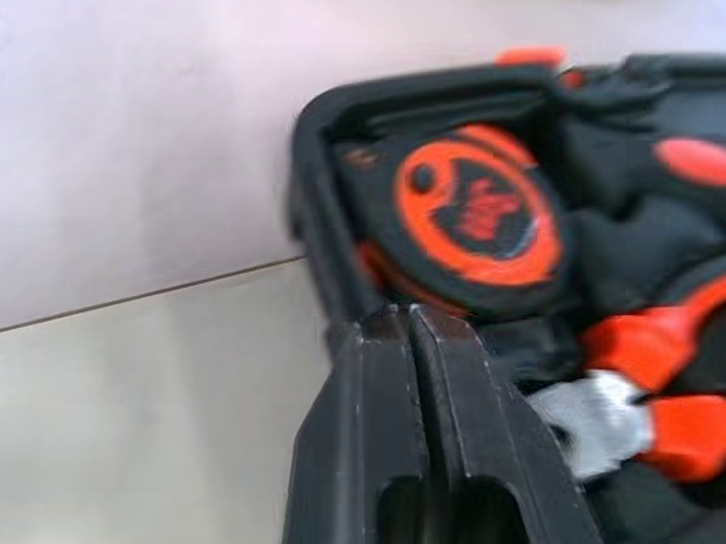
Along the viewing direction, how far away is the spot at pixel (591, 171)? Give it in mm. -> 158 millimeters
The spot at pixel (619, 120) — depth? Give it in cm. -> 17.2 centimeters
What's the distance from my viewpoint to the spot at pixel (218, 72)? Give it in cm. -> 16.5 centimeters
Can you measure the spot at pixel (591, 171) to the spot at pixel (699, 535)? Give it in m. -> 0.097 meters
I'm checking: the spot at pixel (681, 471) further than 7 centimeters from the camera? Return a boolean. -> true
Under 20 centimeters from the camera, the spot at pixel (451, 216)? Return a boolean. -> true
